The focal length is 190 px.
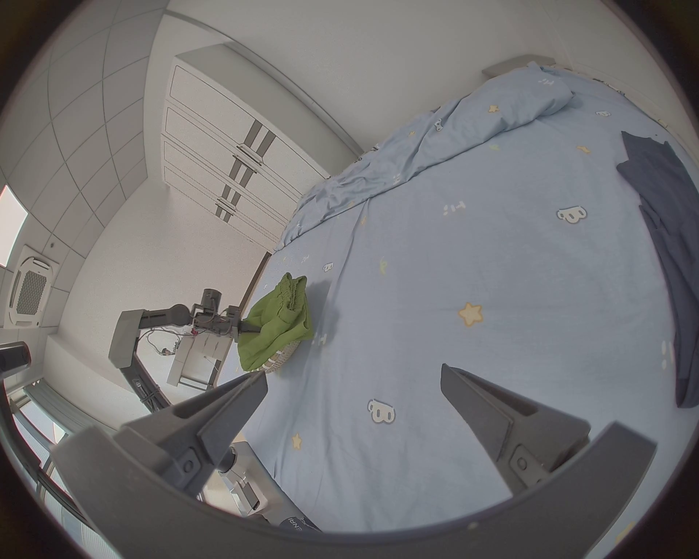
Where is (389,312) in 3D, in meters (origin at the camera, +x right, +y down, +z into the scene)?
(0.076, 0.060, 0.348)

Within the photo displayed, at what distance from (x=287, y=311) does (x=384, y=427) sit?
31.2 centimetres

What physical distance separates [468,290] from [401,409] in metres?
0.20

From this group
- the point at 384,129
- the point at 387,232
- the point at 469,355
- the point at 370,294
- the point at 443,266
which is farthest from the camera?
the point at 384,129

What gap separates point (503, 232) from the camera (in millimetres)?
254

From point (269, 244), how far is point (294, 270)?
5.574 ft

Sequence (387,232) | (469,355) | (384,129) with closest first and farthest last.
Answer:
(469,355) < (387,232) < (384,129)

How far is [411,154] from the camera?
51.8 cm

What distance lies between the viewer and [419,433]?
0.658 feet

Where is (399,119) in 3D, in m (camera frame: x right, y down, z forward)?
(0.392, -1.233, 1.144)

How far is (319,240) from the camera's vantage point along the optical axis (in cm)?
79.4

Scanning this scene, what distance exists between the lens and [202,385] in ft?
7.96

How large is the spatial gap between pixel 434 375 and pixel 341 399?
0.18 meters

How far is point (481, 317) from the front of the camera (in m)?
0.23

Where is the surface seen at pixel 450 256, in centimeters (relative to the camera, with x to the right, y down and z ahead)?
(18.2, -4.4, 31.3)

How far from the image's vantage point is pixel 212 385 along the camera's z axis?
2584 millimetres

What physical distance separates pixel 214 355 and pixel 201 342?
31.5 cm

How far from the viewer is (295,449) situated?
314mm

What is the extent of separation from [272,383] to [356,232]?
53.5 cm

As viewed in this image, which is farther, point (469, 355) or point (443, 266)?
point (443, 266)

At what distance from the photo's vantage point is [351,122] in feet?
4.13

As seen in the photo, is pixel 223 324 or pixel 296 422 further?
pixel 223 324

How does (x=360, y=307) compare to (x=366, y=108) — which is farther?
(x=366, y=108)
